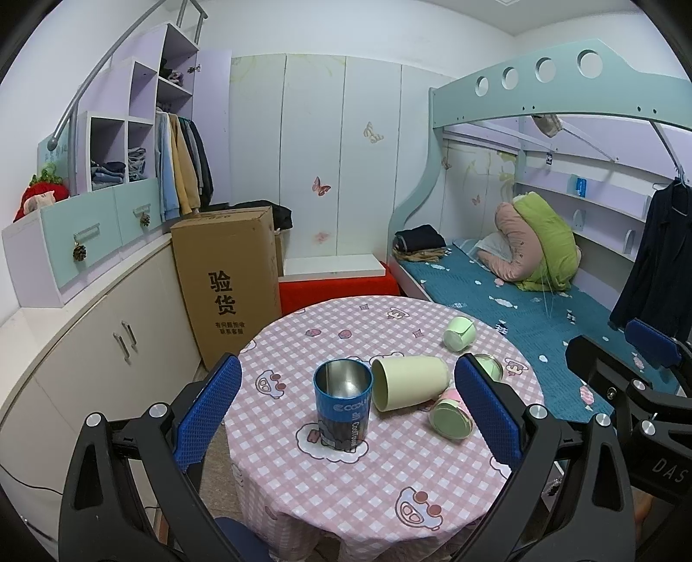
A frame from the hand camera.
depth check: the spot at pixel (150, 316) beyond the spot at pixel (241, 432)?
yes
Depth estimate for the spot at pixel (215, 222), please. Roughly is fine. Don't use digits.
one thousand four millimetres
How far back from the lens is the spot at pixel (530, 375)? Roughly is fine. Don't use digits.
four hundred one millimetres
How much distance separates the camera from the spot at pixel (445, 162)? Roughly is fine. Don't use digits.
one thousand seven hundred sixty-eight millimetres
